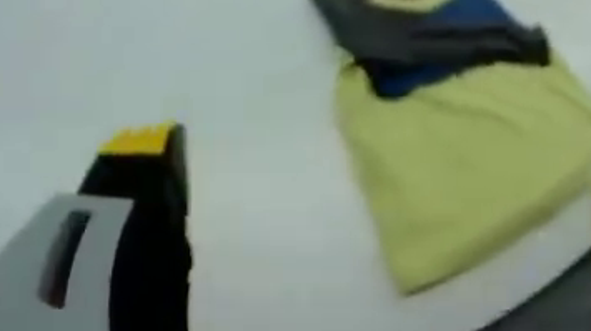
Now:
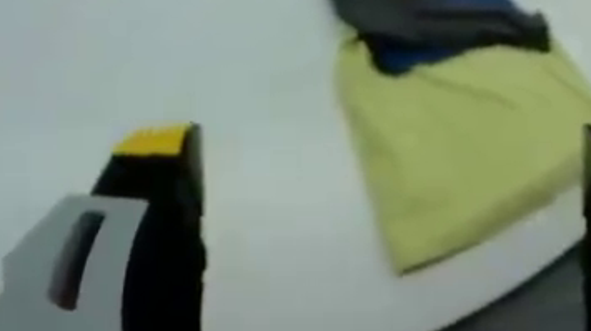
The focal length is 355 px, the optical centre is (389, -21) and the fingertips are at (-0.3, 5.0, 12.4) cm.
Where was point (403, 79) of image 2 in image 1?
[401, 102]
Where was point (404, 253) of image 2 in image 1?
[407, 274]
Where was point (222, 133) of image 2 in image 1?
[212, 150]
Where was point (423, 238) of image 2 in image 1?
[427, 259]
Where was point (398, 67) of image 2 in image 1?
[396, 91]
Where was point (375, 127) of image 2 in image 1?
[375, 153]
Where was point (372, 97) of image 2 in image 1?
[370, 123]
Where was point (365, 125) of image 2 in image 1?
[365, 151]
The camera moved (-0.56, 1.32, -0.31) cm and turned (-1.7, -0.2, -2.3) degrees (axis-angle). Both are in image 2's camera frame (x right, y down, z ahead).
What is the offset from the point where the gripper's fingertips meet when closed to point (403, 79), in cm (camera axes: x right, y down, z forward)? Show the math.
Same point in image 1: (401, 102)
Lens distortion: too large to triangulate
Depth by eye ≈ 36.6 cm
Right of the camera ≈ 1.5 cm
Down from the camera ≈ 10.5 cm
From the fingertips = (right, down, depth) − fingertips = (1.5, 10.5, 36.6) − (-0.3, 5.0, 12.4) = (1.8, 5.5, 24.2) cm
If I closed now, would that point be between the fingertips? no
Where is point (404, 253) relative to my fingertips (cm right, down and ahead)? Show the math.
Same point in image 1: (407, 274)
Lens distortion: too large to triangulate
Depth by eye ≈ 21.2 cm
Right of the camera ≈ 1.1 cm
Down from the camera ≈ 21.0 cm
From the fingertips = (right, down, depth) − fingertips = (1.1, 21.0, 21.2) − (-0.3, 5.0, 12.4) = (1.4, 16.0, 8.8) cm
If I closed now, would that point be between the fingertips? no
